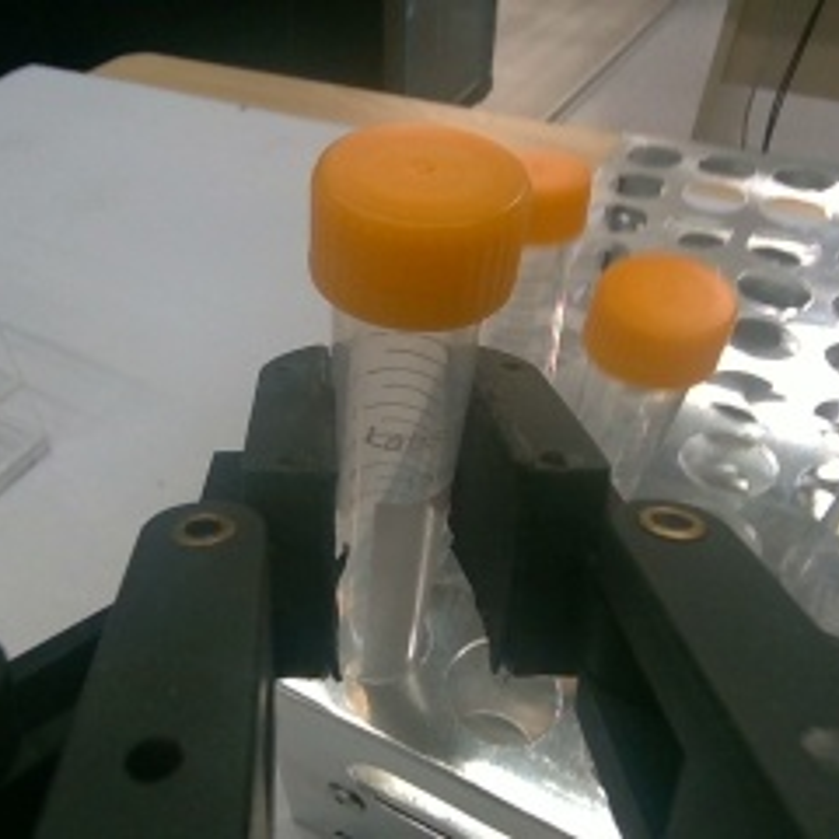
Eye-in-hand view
Am I right that the orange screw cap at (662,319) is wider than 1.4 inches? True or false?
Answer: false
Which object has the greater depth, the orange screw cap at (662,319) or the orange-capped tube at (417,183)?
Answer: the orange screw cap
